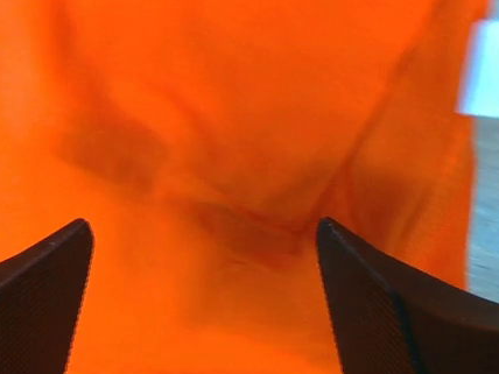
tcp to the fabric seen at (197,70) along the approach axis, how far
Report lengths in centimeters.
6 cm
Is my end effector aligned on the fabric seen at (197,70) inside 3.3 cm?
Yes
